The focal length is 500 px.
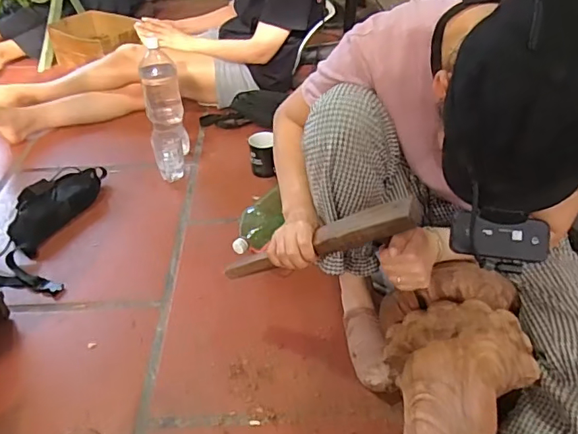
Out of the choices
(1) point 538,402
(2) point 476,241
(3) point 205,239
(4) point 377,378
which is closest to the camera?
(2) point 476,241

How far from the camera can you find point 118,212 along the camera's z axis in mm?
1280

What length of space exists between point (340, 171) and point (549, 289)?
14.06 inches

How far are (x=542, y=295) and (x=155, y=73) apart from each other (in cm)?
97.6

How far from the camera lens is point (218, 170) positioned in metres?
1.376

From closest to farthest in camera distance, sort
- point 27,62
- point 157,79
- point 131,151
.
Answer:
point 157,79, point 131,151, point 27,62

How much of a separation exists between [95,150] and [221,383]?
96.2 cm

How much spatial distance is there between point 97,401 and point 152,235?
433 millimetres

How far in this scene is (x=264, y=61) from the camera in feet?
5.162

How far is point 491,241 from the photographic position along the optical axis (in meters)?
0.558

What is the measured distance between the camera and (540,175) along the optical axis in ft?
1.647

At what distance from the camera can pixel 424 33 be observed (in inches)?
26.86

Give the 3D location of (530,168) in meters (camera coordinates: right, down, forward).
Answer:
(0.239, -0.048, 0.495)

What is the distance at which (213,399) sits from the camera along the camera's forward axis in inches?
33.43

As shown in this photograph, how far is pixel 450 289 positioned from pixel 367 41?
382mm

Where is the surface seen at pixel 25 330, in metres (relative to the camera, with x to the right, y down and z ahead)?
(-0.514, 0.221, 0.980)

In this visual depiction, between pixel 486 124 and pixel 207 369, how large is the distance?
0.643 metres

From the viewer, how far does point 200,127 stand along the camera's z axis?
1576 mm

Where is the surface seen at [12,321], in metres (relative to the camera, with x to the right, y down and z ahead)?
(-0.543, 0.205, 0.985)

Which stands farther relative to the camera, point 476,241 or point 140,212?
point 140,212

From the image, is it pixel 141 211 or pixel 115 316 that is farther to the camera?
pixel 141 211

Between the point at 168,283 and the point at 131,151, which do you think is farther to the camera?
the point at 131,151

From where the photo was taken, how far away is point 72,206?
123.9 centimetres
